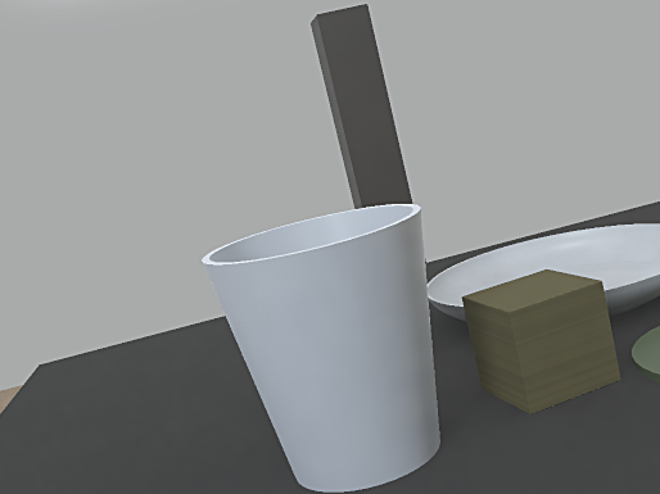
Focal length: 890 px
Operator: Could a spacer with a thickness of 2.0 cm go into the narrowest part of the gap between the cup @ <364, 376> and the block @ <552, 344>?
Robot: Yes
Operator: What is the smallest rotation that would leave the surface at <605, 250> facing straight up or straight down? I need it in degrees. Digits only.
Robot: 34
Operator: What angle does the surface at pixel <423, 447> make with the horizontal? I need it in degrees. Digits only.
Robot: 82
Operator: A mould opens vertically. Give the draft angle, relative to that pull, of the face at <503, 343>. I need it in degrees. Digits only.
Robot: 0
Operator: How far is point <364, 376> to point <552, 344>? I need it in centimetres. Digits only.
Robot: 9.4
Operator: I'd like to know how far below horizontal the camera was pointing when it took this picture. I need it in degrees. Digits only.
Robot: 9
